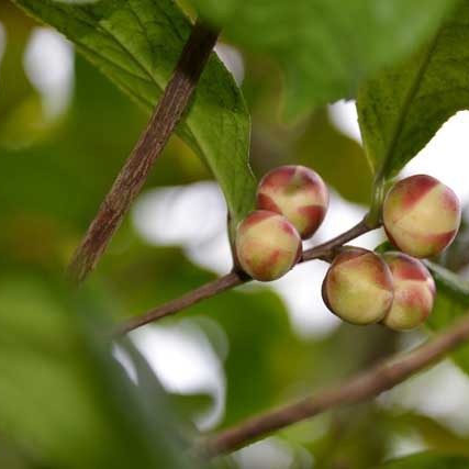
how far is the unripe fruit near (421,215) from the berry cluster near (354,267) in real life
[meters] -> 0.013 meters
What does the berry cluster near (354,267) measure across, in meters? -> 0.030 meters
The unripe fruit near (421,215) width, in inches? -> 0.5 inches
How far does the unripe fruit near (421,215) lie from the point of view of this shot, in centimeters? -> 26.3 centimeters
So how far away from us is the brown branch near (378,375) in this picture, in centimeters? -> 23.3 centimeters
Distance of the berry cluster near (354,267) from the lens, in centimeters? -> 26.0 centimeters
